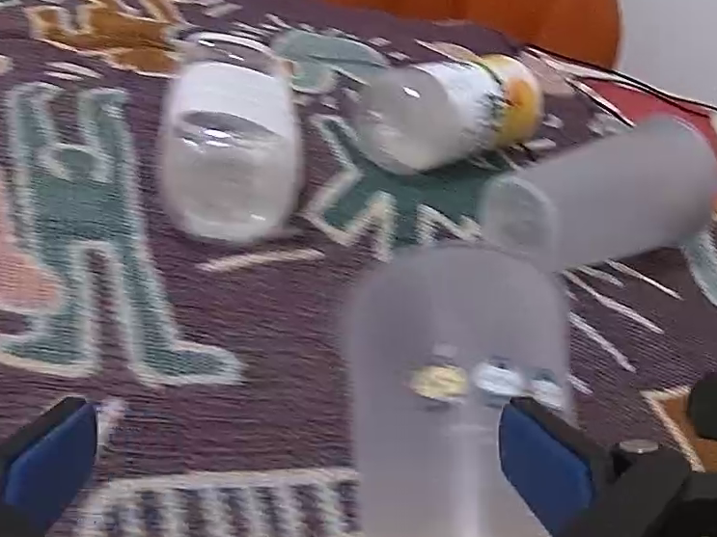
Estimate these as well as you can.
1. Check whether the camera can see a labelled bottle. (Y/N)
Y.
